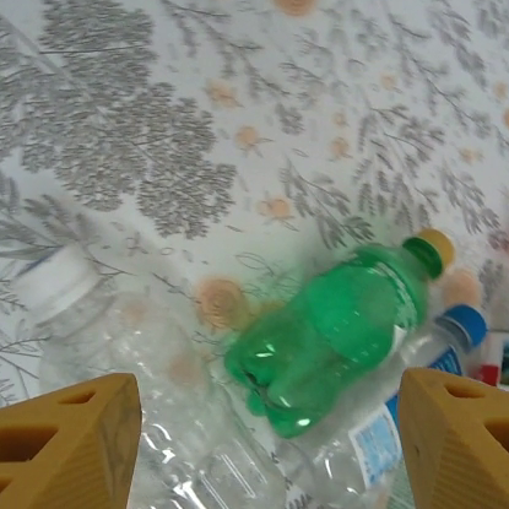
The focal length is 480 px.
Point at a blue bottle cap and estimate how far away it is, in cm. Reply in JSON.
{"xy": [463, 315], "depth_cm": 33.0}
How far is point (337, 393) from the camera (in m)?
0.250
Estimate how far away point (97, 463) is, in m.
0.073
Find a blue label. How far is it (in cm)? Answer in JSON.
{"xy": [449, 361], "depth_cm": 28.7}
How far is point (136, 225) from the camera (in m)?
0.253
